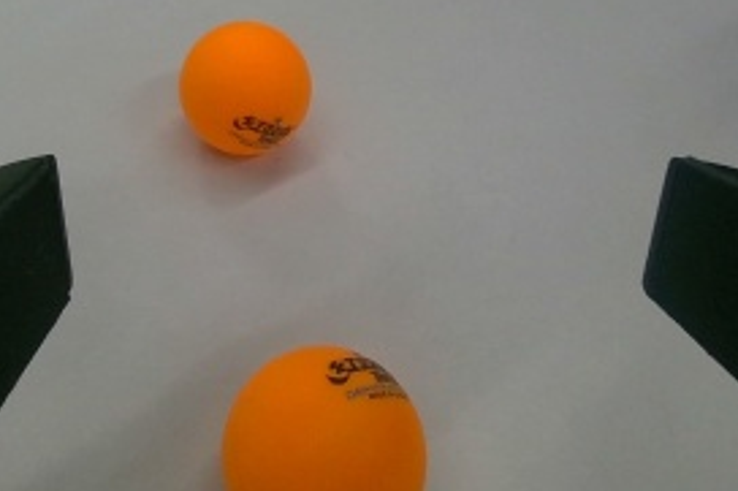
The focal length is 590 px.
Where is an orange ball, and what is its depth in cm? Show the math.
Position in the image: (324, 427)
Endpoints: (229, 420), (419, 420)
Size in the image = 419 - 229 = 190 px
True size: about 3.6 cm
Depth = focal length * true size / size in the image = 590 * 3.6 / 190 = 11.2 cm
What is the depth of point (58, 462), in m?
0.126
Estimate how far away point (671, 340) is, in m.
0.169
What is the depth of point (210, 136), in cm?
17.4
